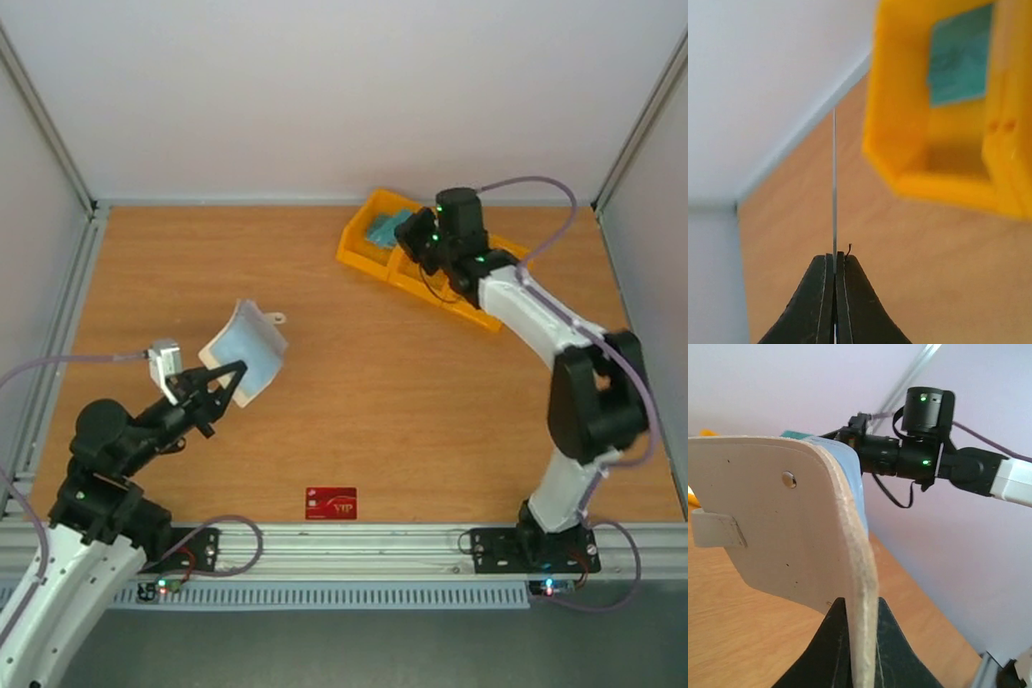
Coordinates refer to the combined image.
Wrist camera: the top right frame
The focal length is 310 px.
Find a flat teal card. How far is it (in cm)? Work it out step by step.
Location: (960, 54)
Edges: (955, 101), (962, 14)
Span in the image = sqrt((962 - 955)^2 + (101 - 14)^2) = 87 px
Real span: about 7.7 cm
Depth = focal length * real span / span in the image = 310 * 7.7 / 87 = 27.4 cm
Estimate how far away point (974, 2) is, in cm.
25.4
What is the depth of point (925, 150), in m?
0.307
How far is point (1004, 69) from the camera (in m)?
0.179
